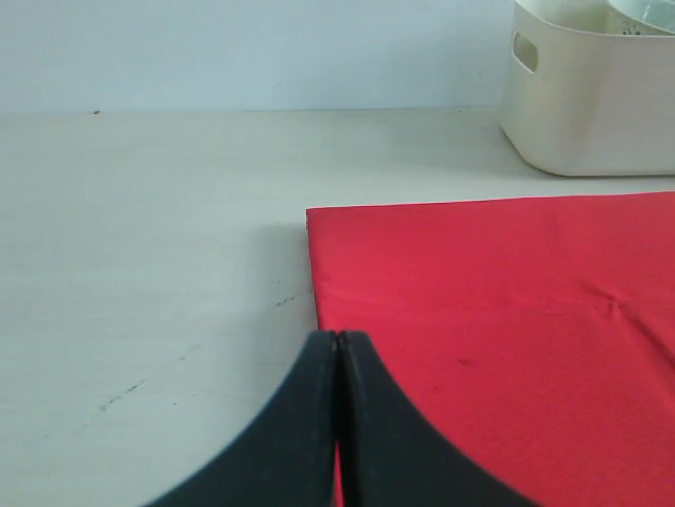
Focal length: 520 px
Looking down the gripper's axis, the fingertips are behind the red cloth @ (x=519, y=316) by 20 cm.
Lining my fingers up with the red cloth takes a sideways move of 12 cm right.
